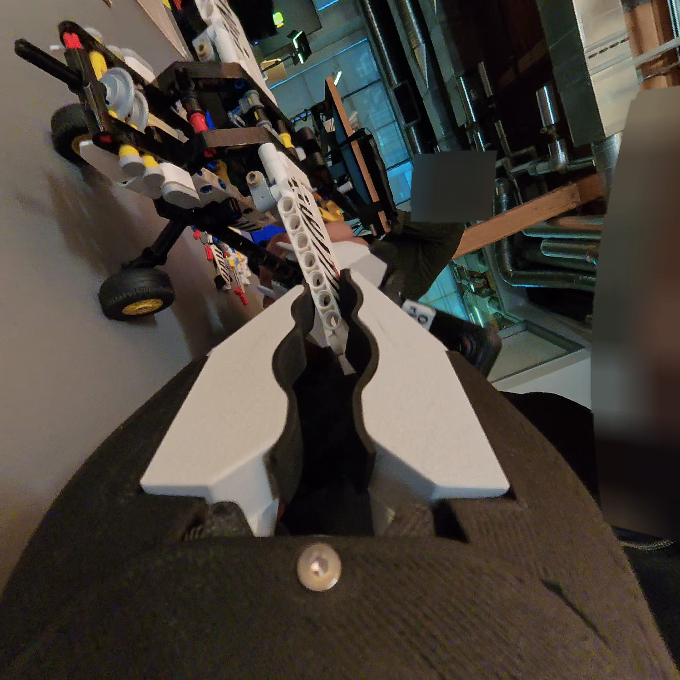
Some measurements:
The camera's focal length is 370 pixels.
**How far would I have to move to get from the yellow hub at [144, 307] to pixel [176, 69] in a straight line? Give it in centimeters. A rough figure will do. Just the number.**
10

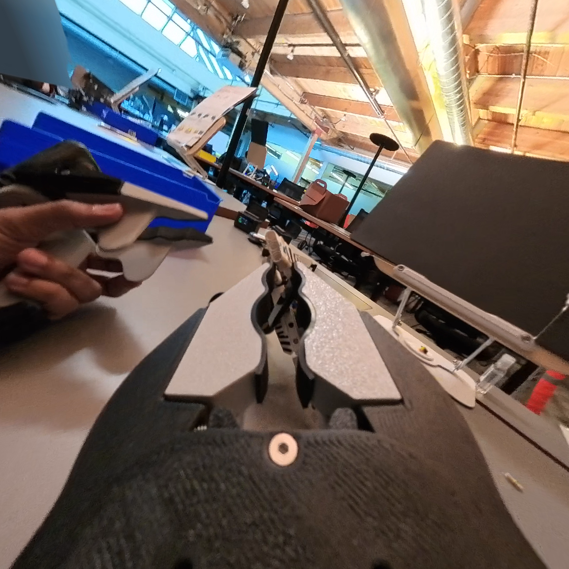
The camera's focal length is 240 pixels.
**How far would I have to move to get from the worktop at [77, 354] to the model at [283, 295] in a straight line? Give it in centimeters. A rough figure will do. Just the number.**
17

